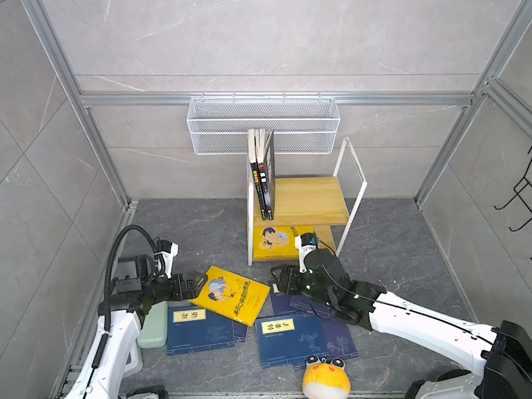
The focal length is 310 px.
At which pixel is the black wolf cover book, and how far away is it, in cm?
(271, 198), 83.9 cm
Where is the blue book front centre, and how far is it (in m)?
(289, 340), 0.867 m
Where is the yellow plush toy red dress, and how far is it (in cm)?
(326, 382), 73.6 cm
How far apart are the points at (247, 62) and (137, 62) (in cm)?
30.9
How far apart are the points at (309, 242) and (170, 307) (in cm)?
48.6
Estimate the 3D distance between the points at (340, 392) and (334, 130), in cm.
69.4
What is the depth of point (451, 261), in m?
1.109
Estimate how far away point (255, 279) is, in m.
0.999
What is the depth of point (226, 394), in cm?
81.3
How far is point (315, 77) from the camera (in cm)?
90.4
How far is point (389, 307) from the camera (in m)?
0.547
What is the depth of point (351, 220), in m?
0.880
